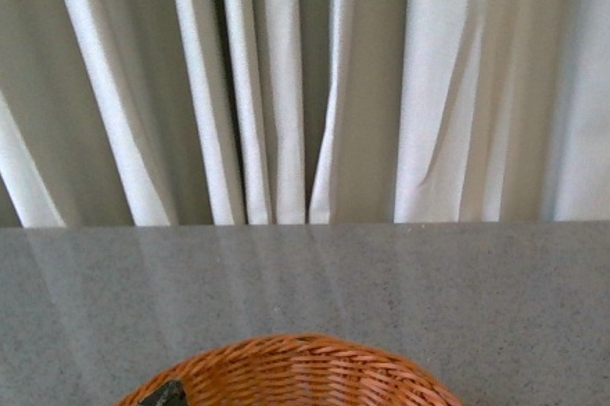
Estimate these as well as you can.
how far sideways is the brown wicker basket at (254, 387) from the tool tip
3.4 inches left, more or less.
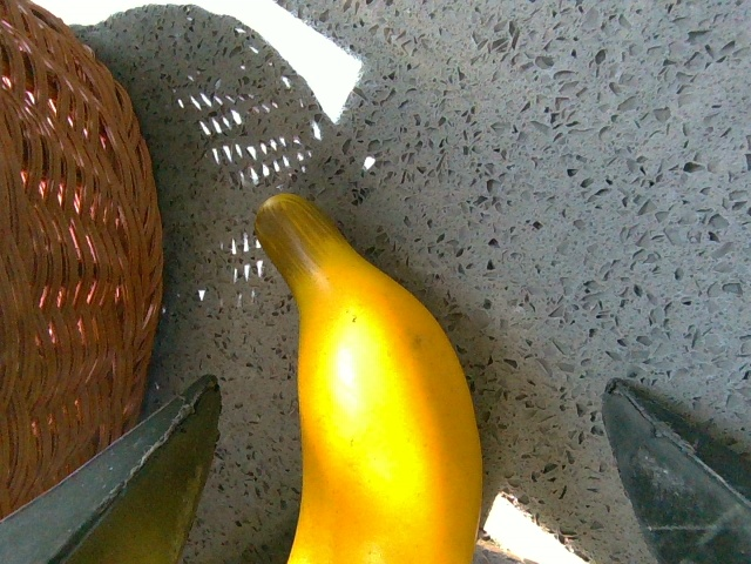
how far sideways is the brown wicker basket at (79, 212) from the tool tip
3.2 inches left, more or less.
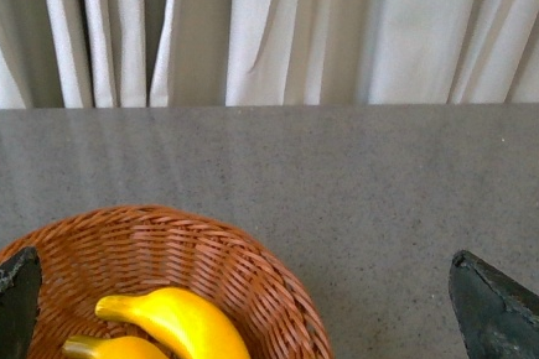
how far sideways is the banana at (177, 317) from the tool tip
1.0 inches left, more or less.
